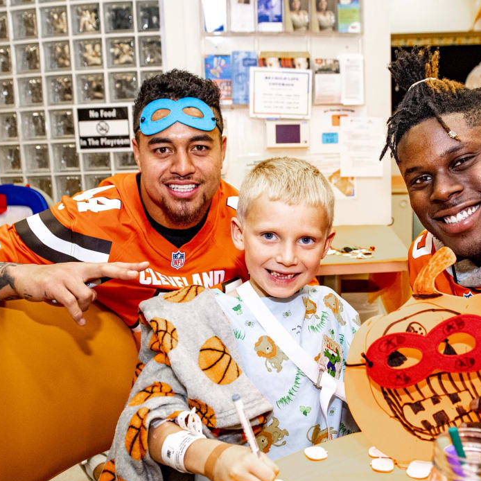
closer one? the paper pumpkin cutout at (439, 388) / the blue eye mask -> the paper pumpkin cutout
